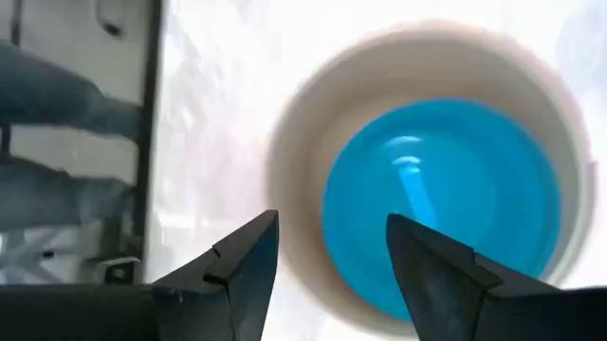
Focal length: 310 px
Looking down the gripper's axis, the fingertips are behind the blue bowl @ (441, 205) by 8.4 cm.
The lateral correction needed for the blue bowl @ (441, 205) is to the right.
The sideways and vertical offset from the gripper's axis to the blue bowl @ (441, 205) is 7.9 cm right and 3.5 cm down.
